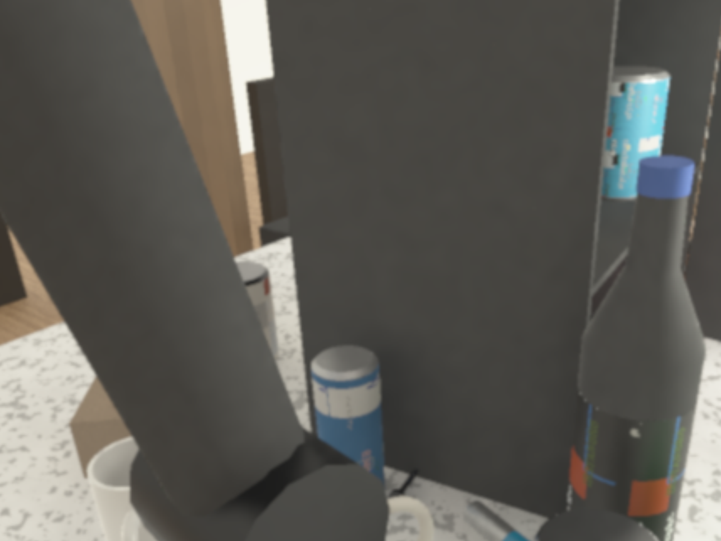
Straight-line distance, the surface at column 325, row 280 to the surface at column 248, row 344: thirty-five centimetres.
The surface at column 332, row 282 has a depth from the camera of sixty-three centimetres.
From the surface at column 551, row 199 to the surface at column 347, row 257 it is eighteen centimetres.
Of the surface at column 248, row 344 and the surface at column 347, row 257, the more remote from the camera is the surface at column 347, row 257.
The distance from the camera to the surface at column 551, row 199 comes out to fifty centimetres.
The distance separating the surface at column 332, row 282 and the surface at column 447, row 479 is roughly twenty centimetres.
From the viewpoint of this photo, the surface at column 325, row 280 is sixty-three centimetres away.
